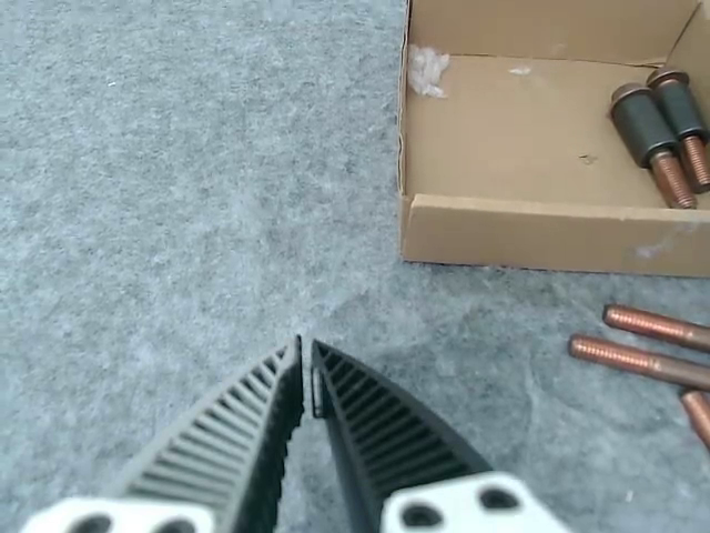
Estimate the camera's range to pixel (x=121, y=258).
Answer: 9.0 inches
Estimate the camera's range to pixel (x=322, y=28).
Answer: 11.8 inches
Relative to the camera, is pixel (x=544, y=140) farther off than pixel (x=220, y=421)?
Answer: yes
